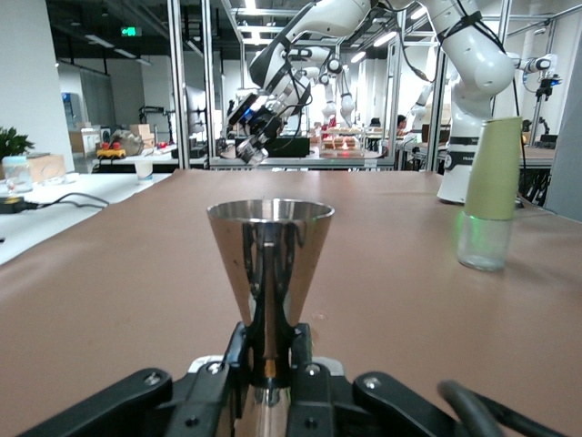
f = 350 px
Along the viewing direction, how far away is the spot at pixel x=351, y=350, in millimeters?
Roughly 363 mm from the viewpoint.
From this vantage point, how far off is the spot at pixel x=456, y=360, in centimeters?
It's 34.6 cm away.
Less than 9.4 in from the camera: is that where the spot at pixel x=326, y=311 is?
no
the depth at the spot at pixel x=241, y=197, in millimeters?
About 1087 mm.
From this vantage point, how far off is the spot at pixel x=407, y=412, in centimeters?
9.6 cm or so.
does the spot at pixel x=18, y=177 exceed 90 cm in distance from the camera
yes
